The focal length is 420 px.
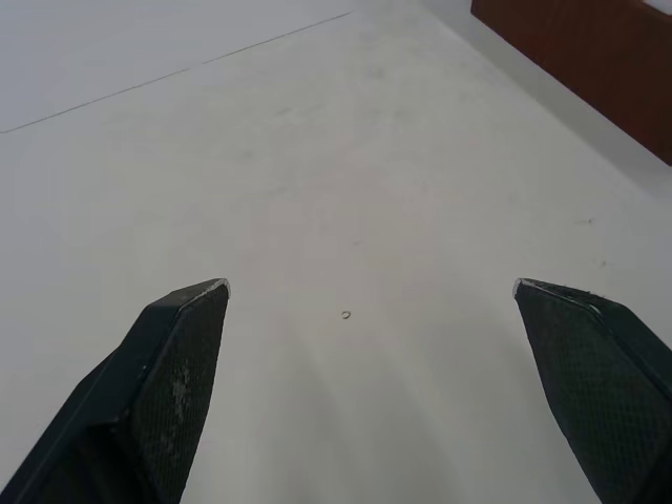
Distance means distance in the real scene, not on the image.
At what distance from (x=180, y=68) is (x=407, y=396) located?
0.257m

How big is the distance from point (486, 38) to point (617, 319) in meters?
0.247

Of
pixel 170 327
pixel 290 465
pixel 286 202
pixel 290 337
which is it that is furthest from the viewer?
pixel 286 202

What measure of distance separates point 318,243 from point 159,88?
17.0 cm

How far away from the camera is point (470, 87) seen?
24.0 cm

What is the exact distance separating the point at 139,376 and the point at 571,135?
0.743 feet

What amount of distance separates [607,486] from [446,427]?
6.3cm

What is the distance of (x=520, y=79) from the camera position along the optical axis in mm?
240

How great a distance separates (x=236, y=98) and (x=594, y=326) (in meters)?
0.237

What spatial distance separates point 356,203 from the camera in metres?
0.197

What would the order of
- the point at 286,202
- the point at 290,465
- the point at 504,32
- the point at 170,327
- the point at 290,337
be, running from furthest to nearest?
the point at 504,32 → the point at 286,202 → the point at 290,337 → the point at 290,465 → the point at 170,327

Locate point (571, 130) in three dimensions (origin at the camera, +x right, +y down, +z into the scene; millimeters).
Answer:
(122, -60, 214)

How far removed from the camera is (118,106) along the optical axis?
26.1cm

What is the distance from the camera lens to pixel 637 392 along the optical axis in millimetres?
61

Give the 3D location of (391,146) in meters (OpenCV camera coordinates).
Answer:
(0.029, -0.053, 0.219)

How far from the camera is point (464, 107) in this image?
231 millimetres

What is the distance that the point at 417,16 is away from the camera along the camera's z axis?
0.943 ft

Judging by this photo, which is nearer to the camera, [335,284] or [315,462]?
[315,462]

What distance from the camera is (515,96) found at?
9.16 inches

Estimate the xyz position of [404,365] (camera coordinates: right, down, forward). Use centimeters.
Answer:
(2.4, 4.2, 14.6)

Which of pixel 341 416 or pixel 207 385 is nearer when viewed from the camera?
pixel 207 385

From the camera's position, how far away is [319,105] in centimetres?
24.4

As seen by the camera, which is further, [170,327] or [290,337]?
[290,337]
